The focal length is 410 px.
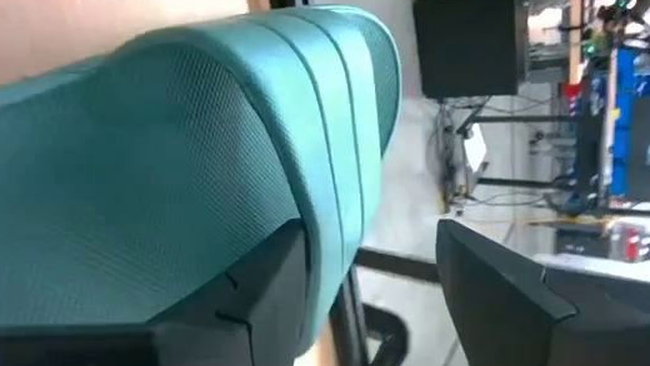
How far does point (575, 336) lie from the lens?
5.7 cm

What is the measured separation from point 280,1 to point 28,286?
0.628 feet

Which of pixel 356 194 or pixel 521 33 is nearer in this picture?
pixel 356 194

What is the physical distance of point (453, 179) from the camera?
2.937 metres

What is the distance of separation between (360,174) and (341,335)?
22.8cm

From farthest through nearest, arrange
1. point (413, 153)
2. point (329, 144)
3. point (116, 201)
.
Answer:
point (413, 153)
point (116, 201)
point (329, 144)

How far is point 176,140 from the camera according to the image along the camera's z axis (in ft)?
0.424

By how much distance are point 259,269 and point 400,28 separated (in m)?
2.345

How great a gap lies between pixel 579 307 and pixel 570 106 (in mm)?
3238

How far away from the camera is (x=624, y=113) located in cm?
234.7

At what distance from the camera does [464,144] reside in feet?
9.365

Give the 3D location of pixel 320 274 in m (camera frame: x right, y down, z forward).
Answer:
(-0.001, 0.024, 0.109)

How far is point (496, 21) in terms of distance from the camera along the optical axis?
2.113m

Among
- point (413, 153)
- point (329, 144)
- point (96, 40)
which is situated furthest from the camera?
point (413, 153)

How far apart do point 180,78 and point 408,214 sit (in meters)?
2.427

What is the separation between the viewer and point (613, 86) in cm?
239.1

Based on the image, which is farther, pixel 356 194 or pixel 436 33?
pixel 436 33

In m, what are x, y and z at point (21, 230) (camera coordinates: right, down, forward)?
(-0.093, 0.014, 0.129)

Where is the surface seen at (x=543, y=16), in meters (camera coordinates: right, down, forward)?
(1.397, -1.064, 2.488)

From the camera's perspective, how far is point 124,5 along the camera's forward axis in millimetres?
166

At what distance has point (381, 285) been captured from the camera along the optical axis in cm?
229.1

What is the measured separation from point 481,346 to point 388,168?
2.181m

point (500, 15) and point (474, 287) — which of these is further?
point (500, 15)
